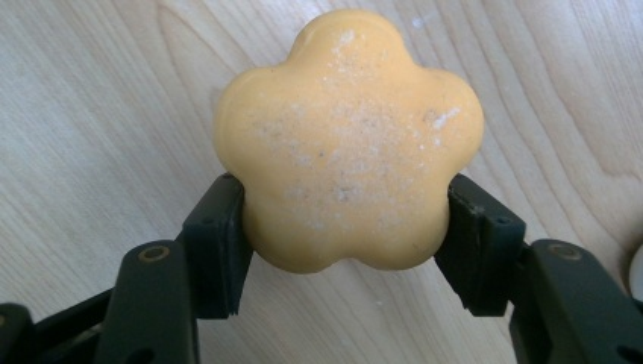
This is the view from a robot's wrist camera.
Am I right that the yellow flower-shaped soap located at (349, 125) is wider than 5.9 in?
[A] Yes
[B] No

B

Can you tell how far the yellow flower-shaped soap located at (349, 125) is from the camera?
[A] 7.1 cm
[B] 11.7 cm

A

